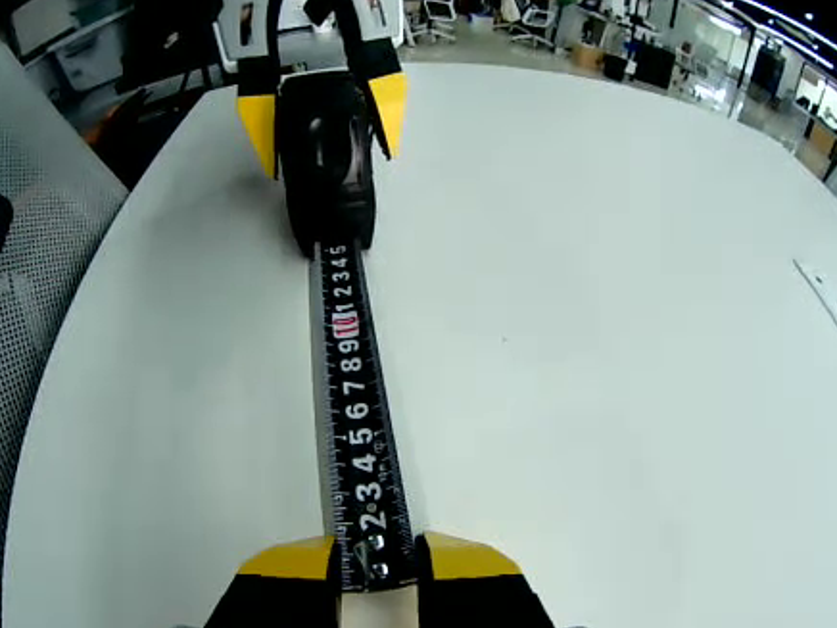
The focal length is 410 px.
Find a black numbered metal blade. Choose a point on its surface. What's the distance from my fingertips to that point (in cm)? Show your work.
Where the fingertips would meet: pixel (379, 533), depth ~ 12.5 cm
Black numbered metal blade: pixel (373, 527), depth ~ 12.0 cm
Forward = object depth - fingertip depth = 12.0 - 12.5 = -0.5 cm
Right of the fingertips ~ -0.2 cm
Down from the fingertips ~ -0.5 cm
Distance = sqrt(forward**2 + right**2 + down**2) = sqrt((-0.5)**2 + (-0.2)**2 + (-0.5)**2) = 0.7 cm
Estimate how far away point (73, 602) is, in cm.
10.6
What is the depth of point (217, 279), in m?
0.206
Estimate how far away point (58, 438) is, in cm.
15.0
